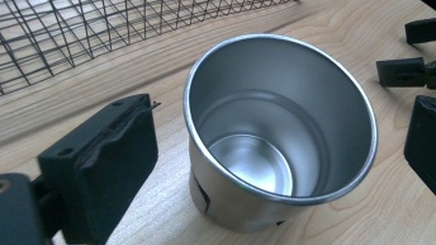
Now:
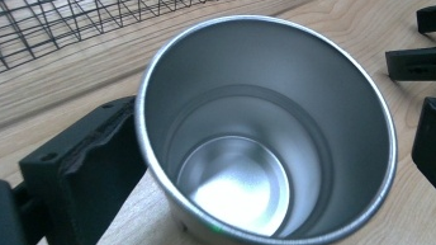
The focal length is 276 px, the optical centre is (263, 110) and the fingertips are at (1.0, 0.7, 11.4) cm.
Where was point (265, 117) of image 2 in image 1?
[272, 117]
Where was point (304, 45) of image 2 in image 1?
[306, 56]
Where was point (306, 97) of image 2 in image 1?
[307, 100]
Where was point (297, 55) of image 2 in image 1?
[299, 65]
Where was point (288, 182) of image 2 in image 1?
[290, 172]
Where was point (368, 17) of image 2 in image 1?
[361, 29]
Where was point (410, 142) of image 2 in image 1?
[399, 141]
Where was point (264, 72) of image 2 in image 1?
[272, 80]
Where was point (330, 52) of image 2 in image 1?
[327, 63]
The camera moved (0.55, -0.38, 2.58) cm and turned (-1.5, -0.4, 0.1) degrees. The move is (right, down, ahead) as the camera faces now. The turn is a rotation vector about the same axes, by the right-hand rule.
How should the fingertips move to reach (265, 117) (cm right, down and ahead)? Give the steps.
Same point in image 1: (272, 117)
Lens distortion: small
Without the rotation = (272, 117) rotated by (1.5, 0.4, -0.1) degrees = (274, 110)
Parallax in x = 274 - 265 = 9 px, too small to triangulate
Depth ~ 14.4 cm
Right of the camera = (x - centre x) * depth / focal length = (265 - 263) * 14.4 / 276 = 0.1 cm
Down from the camera = (y - centre y) * depth / focal length = (117 - 110) * 14.4 / 276 = 0.4 cm
Offset = (right, down, depth) - fingertips = (0.1, 0.4, 14.4) - (1.0, 0.7, 11.4) = (-0.9, -0.3, 3.0) cm
Would the fingertips close on that exact spot? no
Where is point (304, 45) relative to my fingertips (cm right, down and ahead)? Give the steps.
Same point in image 1: (306, 56)
Lens distortion: small
Without the rotation = (306, 56) rotated by (1.5, 0.4, -0.1) degrees = (308, 48)
Parallax in x = 308 - 304 = 4 px, too small to triangulate
Depth ~ 11.1 cm
Right of the camera = (x - centre x) * depth / focal length = (304 - 263) * 11.1 / 276 = 1.6 cm
Down from the camera = (y - centre y) * depth / focal length = (45 - 110) * 11.1 / 276 = -2.6 cm
Offset = (right, down, depth) - fingertips = (1.6, -2.6, 11.1) - (1.0, 0.7, 11.4) = (0.6, -3.3, -0.3) cm
Would the fingertips close on that exact spot? no
